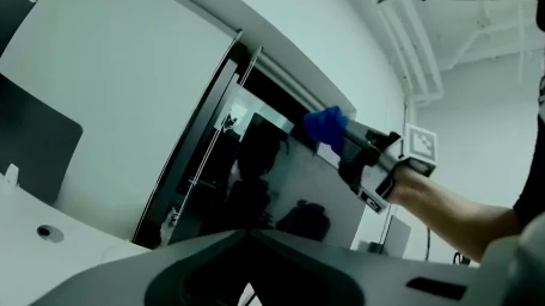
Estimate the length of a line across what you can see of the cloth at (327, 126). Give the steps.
Real span ≈ 8.5 cm
Edge pixels: (318, 143), (339, 108)
Span in the image = √((339 − 318)² + (143 − 108)²) = 41 px
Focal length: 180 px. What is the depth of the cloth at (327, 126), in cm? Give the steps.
Depth = focal length × real span ÷ span in the image = 180 × 8.5 ÷ 41 = 37.3 cm
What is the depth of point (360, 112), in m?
1.091
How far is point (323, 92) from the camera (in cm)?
105.1
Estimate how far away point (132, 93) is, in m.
0.604
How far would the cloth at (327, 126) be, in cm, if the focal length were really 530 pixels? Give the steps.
Depth = focal length × real span ÷ span in the image = 530 × 8.5 ÷ 41 = 109.9 cm
